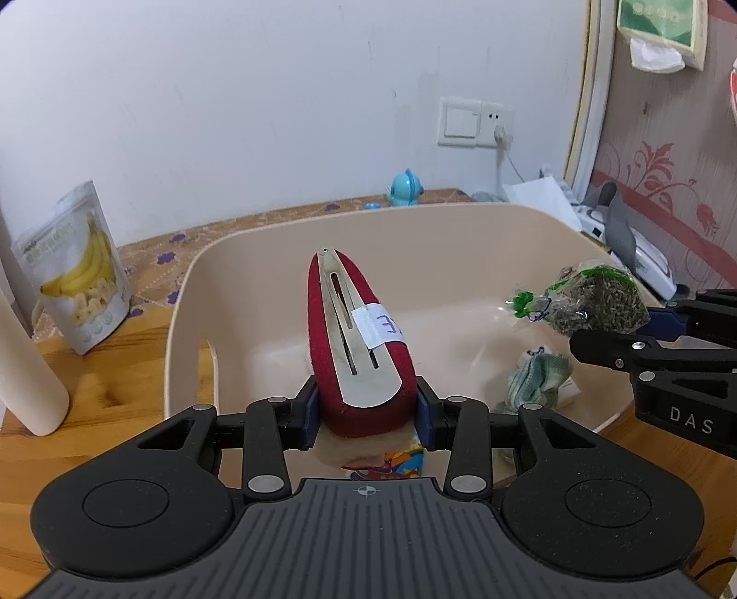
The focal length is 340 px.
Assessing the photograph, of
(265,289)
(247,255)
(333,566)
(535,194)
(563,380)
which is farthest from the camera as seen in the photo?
(535,194)

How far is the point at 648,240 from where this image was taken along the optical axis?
557 mm

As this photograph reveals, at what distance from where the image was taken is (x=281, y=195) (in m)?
0.521

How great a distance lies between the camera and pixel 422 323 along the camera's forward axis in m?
0.323

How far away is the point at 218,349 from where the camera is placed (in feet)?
0.727

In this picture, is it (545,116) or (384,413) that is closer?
(384,413)

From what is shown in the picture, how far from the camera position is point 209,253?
0.213m

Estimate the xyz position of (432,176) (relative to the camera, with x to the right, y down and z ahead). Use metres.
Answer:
(0.122, -0.233, 0.603)

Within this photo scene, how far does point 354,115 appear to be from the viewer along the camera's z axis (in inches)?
18.92

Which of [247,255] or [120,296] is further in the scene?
[120,296]

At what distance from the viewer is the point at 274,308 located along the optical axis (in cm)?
27.3

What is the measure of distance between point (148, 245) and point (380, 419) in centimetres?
49.4

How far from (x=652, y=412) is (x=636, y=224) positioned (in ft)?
2.385

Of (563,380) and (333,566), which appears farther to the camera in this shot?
(563,380)

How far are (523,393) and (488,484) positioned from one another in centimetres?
16.2

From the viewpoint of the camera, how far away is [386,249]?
276 mm

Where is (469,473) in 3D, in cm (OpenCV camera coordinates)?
(2.2, 3.6, 6.5)

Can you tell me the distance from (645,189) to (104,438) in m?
0.957

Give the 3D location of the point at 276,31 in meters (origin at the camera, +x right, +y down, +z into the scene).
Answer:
(-0.126, -0.376, 0.355)

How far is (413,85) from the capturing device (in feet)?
1.568

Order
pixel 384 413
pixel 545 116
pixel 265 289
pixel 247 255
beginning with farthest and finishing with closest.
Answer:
pixel 545 116
pixel 265 289
pixel 247 255
pixel 384 413

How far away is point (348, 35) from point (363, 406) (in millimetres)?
510

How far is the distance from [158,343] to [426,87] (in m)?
0.537
